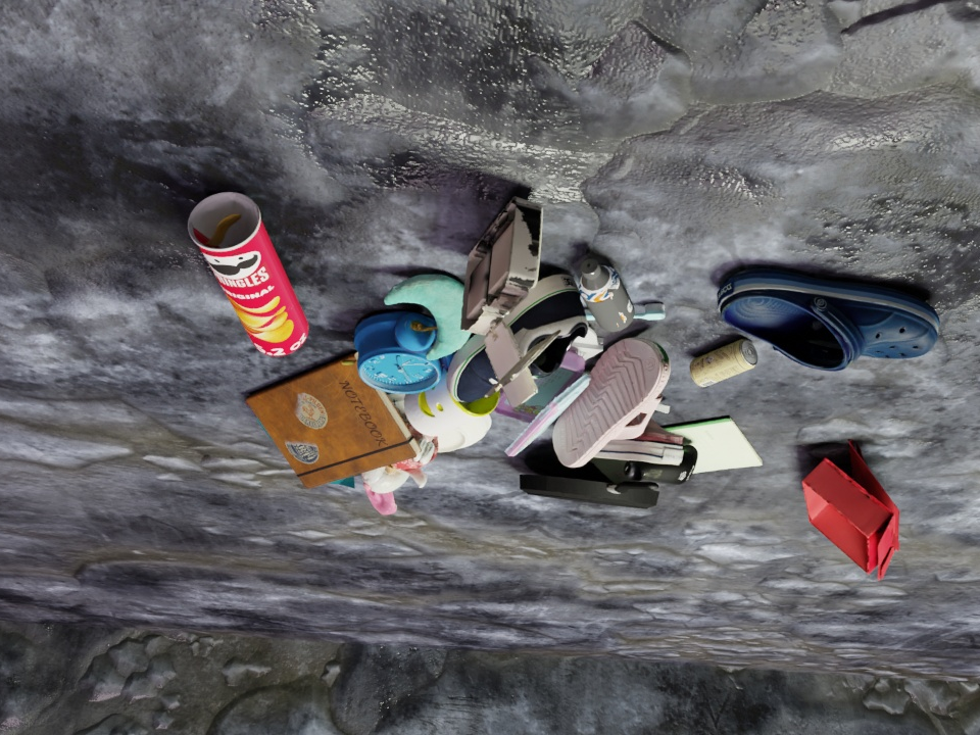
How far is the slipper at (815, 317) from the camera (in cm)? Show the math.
Opposite edges: (717, 302), (937, 340)
Actual size across the view ≈ 24.7 cm
Apparent size = √((937 - 717)² + (340 - 302)²) = 223 px
Focal length ≈ 940 px
Distance = focal length × actual size / apparent size = 940 × 24.7 / 223 = 104.1 cm
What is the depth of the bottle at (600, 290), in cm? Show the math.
Opposite edges: (586, 257), (620, 331)
Actual size across the view ≈ 8.9 cm
Apparent size = √((620 - 586)² + (331 - 257)²) = 81 px
Distance = focal length × actual size / apparent size = 940 × 8.9 / 81 = 103.3 cm
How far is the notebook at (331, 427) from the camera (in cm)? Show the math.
Opposite edges: (277, 448), (392, 403)
Actual size across the view ≈ 17.2 cm
Apparent size = √((392 - 277)² + (448 - 403)²) = 123 px
Distance = focal length × actual size / apparent size = 940 × 17.2 / 123 = 131.4 cm
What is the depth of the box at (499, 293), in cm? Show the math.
Opposite edges: (517, 198), (511, 404)
Actual size across the view ≈ 20.5 cm
Apparent size = √((517 - 511)² + (404 - 198)²) = 206 px
Distance = focal length × actual size / apparent size = 940 × 20.5 / 206 = 93.5 cm
